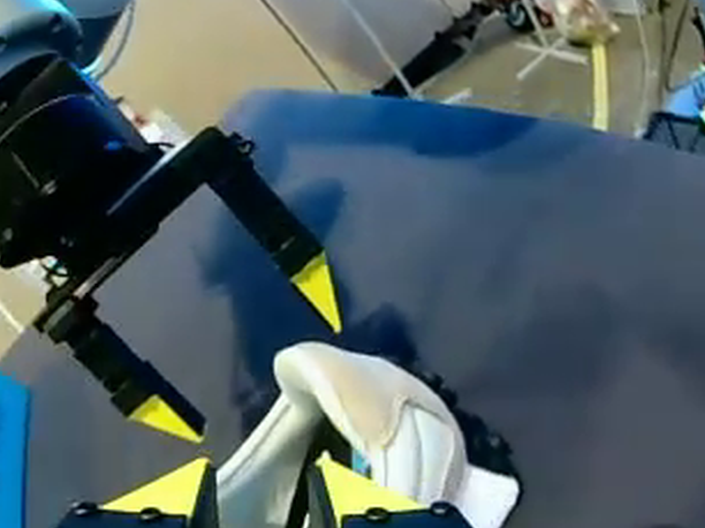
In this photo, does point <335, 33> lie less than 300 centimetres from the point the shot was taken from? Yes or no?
Yes.
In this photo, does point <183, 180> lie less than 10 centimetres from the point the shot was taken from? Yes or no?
No.
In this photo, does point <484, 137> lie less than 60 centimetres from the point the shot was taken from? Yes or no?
Yes.
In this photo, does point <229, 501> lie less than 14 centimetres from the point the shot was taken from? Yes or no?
No.
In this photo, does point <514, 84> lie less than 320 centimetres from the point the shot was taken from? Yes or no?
Yes.
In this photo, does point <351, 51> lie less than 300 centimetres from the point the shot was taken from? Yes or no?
Yes.
